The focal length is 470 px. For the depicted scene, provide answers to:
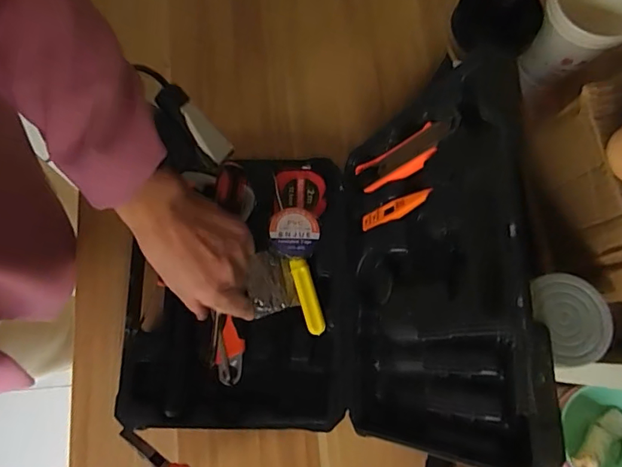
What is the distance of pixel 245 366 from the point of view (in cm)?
46.1

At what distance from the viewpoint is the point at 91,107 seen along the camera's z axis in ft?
1.07

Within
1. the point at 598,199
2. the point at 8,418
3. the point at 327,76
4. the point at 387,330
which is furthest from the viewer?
the point at 8,418

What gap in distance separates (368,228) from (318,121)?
168 mm

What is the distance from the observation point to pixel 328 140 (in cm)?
54.8

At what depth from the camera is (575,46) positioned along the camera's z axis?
1.210 feet

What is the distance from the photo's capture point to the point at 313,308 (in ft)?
1.54

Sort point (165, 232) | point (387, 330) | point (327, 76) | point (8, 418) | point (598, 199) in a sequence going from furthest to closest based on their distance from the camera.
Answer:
point (8, 418)
point (327, 76)
point (387, 330)
point (165, 232)
point (598, 199)

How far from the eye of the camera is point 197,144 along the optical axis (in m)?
0.36

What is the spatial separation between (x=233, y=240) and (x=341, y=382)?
0.593 ft

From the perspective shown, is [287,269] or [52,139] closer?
[52,139]

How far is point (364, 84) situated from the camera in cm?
56.5

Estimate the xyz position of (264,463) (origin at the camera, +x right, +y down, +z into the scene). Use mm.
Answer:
(-46, 225, 459)

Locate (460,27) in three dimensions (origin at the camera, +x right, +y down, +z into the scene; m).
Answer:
(0.122, -0.168, 0.390)

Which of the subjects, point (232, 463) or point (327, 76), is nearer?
point (232, 463)

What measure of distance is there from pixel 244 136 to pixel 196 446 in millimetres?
344

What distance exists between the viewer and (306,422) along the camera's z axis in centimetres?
44.5

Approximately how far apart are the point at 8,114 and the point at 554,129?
0.53 metres

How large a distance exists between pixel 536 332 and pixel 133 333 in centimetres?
36.1

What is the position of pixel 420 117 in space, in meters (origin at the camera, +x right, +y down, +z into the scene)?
(0.090, -0.096, 0.392)

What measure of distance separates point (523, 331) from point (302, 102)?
0.39 metres

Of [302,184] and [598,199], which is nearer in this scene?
[598,199]

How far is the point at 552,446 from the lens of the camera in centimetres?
25.7
